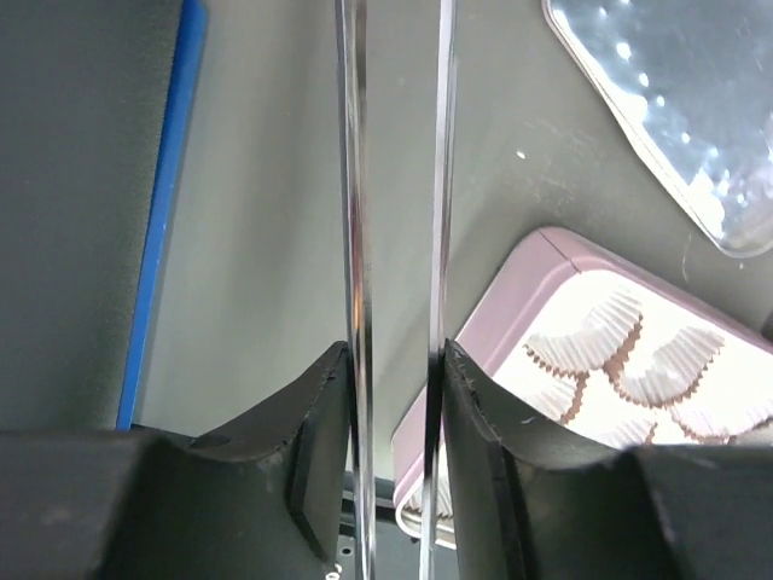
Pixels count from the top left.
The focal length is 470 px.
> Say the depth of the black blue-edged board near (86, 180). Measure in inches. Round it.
8 inches
